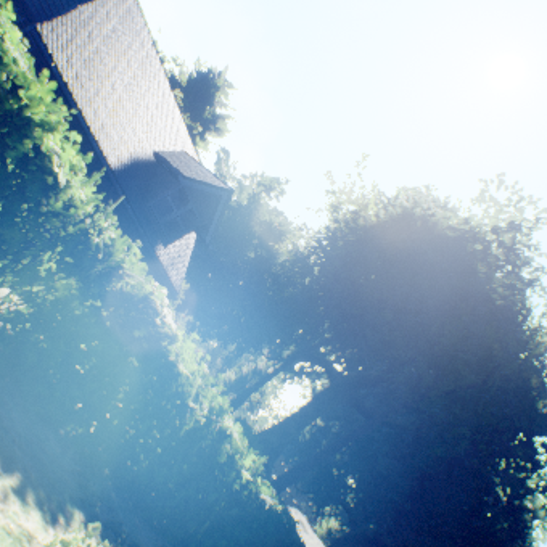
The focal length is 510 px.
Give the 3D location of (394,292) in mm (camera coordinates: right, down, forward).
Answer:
(8292, 1216, 37118)

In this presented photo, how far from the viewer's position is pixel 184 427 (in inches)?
335

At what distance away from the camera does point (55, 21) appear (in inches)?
532

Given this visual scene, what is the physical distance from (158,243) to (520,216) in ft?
103

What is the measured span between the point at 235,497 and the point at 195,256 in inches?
2407

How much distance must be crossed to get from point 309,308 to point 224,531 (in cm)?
3638

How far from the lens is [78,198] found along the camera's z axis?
6.01 m

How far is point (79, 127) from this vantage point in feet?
48.8

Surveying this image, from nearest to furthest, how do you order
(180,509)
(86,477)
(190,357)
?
(86,477) < (190,357) < (180,509)

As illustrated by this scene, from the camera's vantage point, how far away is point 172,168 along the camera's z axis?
689 inches

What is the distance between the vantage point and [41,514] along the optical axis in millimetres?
5234

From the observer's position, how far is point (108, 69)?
16104mm

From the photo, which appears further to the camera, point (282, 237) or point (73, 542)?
point (282, 237)

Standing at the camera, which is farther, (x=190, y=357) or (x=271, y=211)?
(x=271, y=211)

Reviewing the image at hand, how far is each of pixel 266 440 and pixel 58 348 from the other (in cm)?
3968

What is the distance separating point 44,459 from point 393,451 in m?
43.4

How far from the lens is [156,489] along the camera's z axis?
9424mm

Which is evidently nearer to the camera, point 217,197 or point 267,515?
point 267,515

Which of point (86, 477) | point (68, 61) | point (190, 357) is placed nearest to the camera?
point (86, 477)

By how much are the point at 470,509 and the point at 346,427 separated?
12355 mm

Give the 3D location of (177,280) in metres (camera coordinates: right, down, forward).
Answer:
(-3.86, 0.25, 20.02)

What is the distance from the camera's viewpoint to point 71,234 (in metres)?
6.19

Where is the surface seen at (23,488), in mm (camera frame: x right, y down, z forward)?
(-2606, 2213, 5185)
